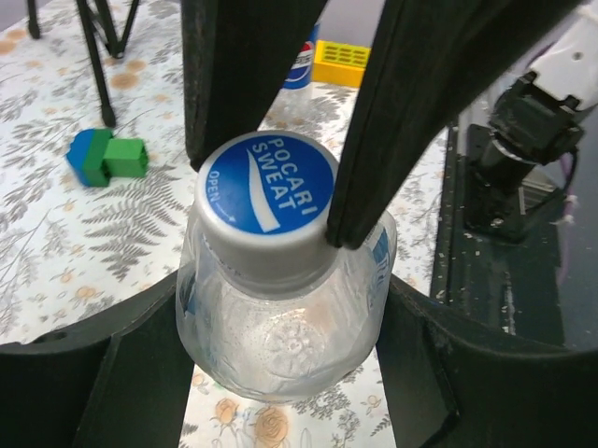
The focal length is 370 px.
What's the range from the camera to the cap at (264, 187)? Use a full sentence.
The z-distance from the camera to the cap at (264, 187) is 2.7 inches.

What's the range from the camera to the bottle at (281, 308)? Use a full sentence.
The z-distance from the camera to the bottle at (281, 308) is 3.6 inches.

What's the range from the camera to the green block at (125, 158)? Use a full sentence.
The z-distance from the camera to the green block at (125, 158) is 16.0 inches.

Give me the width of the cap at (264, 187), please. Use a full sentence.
The breadth of the cap at (264, 187) is about 0.9 inches.

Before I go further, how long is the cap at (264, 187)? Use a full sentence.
Lengthwise, the cap at (264, 187) comes in at around 1.3 inches.

